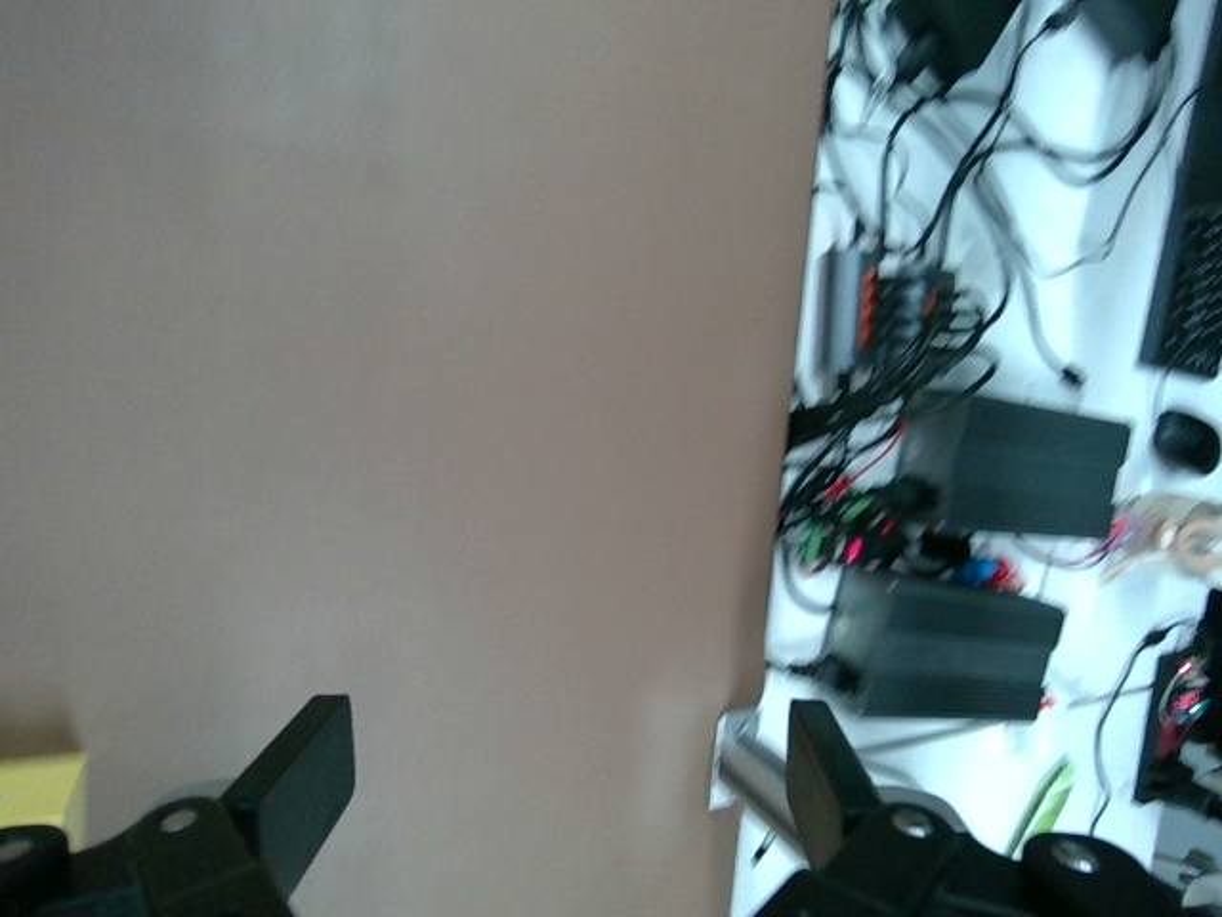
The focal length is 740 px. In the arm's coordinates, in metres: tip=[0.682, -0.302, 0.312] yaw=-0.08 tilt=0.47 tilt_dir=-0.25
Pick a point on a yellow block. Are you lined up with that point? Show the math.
Yellow block: pixel (41, 788)
Going straight down, the gripper lands at: (362, 497)
Offset right in the picture ~ -0.173 m
Offset up in the picture ~ -0.134 m
Picture right, in the arm's axes = (cos(yaw), sin(yaw)) = (cos(-0.08), sin(-0.08)) = (0.997, -0.080)
Picture up, in the arm's axes = (-sin(yaw), cos(yaw)) = (0.080, 0.997)
Move = offset right * picture right + offset up * picture up = -0.173 * (0.997, -0.080) + (-0.134) * (0.080, 0.997) = (-0.183, -0.120) m
Goal = tip + move = (0.682, -0.302) + (-0.183, -0.120) = (0.499, -0.422) m
Length of the move = sqrt((-0.183)**2 + (-0.120)**2) = 0.219 m
Lined up (within 0.02 m)? 0.219 >= 0.02, so no
